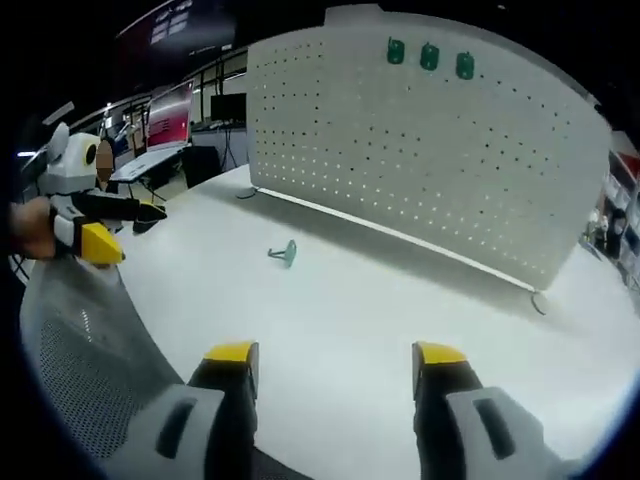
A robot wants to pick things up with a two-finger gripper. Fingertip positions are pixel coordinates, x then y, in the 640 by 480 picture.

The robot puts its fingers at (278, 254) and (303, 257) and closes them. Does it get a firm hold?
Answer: Yes

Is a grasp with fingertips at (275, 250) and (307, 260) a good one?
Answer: Yes

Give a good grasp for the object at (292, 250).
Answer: [[281, 253], [301, 256]]

